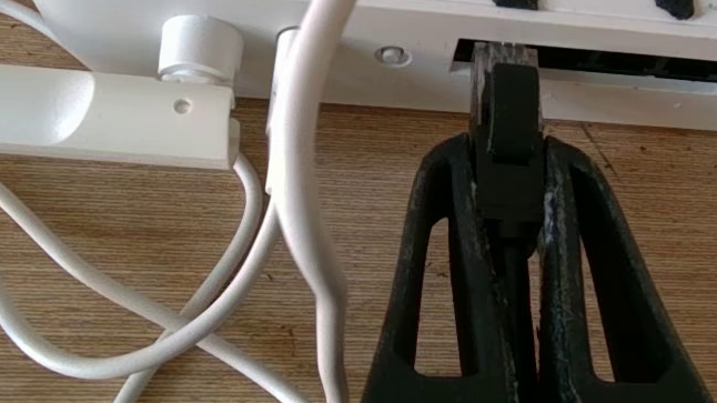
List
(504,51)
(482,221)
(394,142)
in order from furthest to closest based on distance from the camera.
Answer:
(394,142)
(504,51)
(482,221)

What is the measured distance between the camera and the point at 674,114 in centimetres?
15.4

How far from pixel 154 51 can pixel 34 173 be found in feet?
0.12

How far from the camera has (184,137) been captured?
0.420ft

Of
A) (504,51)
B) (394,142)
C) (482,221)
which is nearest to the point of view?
(482,221)

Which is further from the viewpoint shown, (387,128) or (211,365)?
(387,128)

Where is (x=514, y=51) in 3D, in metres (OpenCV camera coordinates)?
(0.030, -0.028, 0.133)

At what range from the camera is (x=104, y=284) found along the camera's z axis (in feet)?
0.45

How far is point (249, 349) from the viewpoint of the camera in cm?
14.1

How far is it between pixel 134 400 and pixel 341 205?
0.05m

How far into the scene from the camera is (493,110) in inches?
4.65

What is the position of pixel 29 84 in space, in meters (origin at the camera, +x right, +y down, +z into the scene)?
(-0.056, -0.020, 0.131)

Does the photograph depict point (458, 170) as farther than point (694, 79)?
No

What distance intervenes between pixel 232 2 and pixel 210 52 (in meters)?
0.01

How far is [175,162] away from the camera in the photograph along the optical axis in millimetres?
130

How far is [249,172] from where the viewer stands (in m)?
0.15

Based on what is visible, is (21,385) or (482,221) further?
(21,385)

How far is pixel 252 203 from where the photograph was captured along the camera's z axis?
15.0 centimetres

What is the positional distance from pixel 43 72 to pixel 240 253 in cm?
4.8

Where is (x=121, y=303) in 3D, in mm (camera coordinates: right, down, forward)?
(-43, 18, 137)

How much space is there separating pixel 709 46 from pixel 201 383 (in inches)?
4.52

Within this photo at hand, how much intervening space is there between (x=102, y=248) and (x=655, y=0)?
0.384 feet

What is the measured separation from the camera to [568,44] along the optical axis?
0.438 feet
